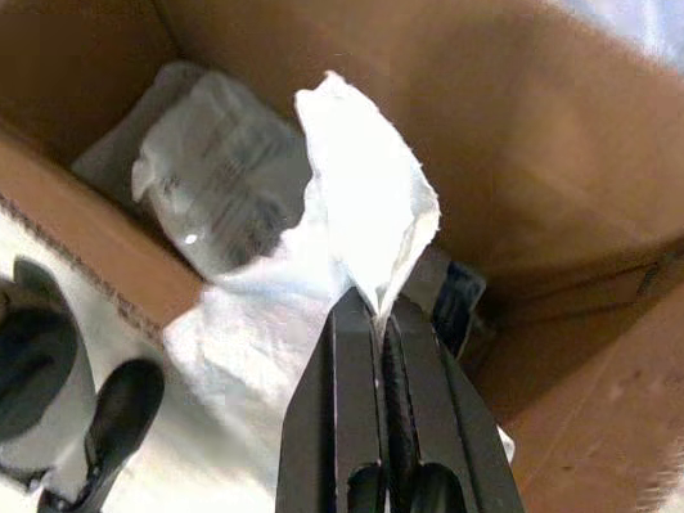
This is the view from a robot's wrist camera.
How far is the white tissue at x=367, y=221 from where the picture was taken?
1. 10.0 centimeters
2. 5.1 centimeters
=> 1. 10.0 centimeters
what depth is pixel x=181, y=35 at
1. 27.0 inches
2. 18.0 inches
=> 2. 18.0 inches
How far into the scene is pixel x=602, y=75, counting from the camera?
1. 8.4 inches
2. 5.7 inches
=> 1. 8.4 inches
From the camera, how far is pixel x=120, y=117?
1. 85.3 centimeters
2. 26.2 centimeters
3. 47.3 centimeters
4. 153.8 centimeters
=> 3. 47.3 centimeters
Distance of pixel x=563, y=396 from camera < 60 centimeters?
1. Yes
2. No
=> 1. Yes
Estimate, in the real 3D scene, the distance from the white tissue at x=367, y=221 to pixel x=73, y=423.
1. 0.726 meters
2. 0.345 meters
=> 2. 0.345 meters
